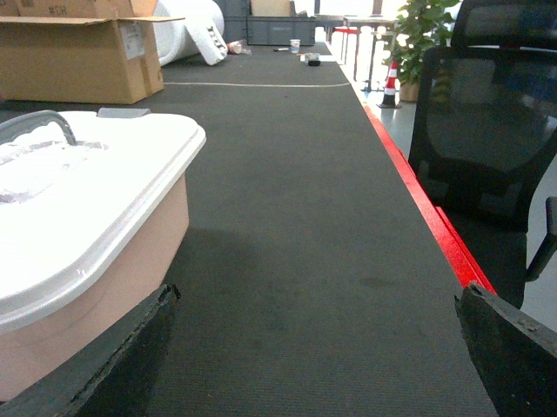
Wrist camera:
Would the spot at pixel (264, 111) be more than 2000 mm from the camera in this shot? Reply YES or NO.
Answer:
NO
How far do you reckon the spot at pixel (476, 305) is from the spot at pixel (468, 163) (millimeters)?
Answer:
1277 mm
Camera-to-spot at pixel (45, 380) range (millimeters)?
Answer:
69 mm
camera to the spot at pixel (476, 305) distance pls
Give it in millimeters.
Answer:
90 mm
